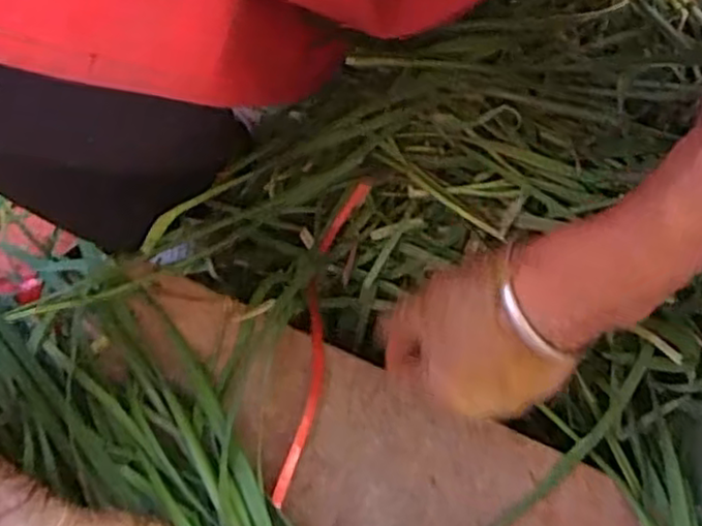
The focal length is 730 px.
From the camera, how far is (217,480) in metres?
0.372

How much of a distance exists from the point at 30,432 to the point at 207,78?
191 mm

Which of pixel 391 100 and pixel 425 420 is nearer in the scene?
pixel 425 420

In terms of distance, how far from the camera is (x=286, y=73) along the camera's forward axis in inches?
16.72

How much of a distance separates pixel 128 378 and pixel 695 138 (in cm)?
30.0

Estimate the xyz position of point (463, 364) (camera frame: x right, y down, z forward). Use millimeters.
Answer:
(47, 41, 310)

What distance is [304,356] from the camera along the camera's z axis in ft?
1.375

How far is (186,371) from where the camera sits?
1.337 ft

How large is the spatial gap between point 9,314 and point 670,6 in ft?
1.586

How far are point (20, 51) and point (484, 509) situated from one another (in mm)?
313

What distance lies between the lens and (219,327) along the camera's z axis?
0.420 m

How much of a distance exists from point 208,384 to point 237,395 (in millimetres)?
19

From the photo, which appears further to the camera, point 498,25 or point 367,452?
point 498,25

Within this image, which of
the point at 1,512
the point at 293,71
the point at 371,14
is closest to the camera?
the point at 1,512

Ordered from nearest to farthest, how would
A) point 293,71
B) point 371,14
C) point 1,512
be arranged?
1. point 1,512
2. point 371,14
3. point 293,71

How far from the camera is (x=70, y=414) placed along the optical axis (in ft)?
1.252

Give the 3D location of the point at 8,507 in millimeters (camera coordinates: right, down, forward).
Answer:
(-138, 97, 312)

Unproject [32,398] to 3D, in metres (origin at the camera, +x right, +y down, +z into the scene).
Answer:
(-0.159, 0.066, 0.378)

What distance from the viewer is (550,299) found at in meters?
0.286

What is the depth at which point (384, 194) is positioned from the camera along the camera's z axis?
1.590 ft

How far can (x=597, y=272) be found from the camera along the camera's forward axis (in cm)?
27.4

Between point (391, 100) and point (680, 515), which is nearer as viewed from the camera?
point (680, 515)

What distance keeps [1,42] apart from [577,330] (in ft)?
0.743
